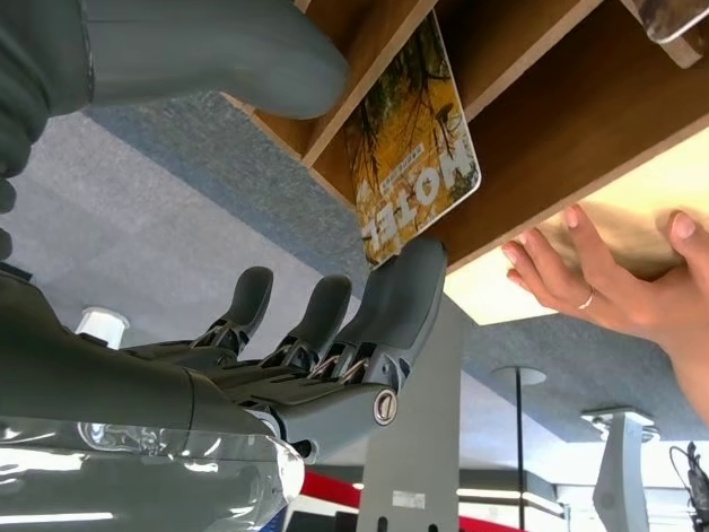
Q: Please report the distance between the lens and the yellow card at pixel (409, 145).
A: 14.4 centimeters.
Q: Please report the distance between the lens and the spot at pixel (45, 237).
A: 197.5 centimeters.
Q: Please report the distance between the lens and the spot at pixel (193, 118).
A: 135.6 centimeters.
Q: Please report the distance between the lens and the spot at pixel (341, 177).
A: 17.0 centimeters.
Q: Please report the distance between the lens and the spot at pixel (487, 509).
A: 476.1 centimeters.
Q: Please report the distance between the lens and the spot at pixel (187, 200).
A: 165.9 centimeters.
